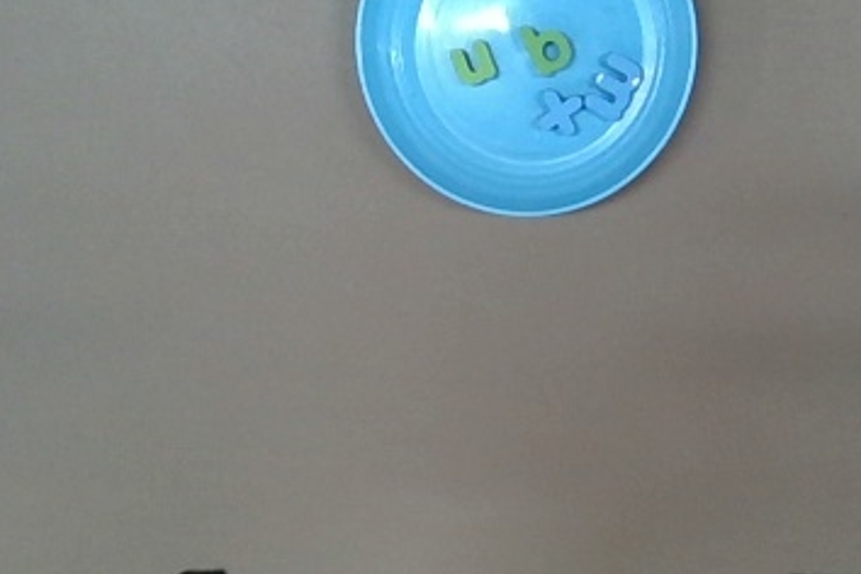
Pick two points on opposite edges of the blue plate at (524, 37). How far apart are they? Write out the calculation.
Real span ≈ 19.9 cm
Edge pixels: (358, 42), (696, 42)
Apparent span = 696 - 358 = 338 px
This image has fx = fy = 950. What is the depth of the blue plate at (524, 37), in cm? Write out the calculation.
Depth = focal length * real span / apparent span = 950 * 19.9 / 338 = 55.9 cm
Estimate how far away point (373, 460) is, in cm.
63.1
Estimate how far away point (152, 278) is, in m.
0.609
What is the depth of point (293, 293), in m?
0.609
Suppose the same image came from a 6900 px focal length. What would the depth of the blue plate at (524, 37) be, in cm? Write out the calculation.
Depth = focal length * real span / apparent span = 6900 * 19.9 / 338 = 406.2 cm
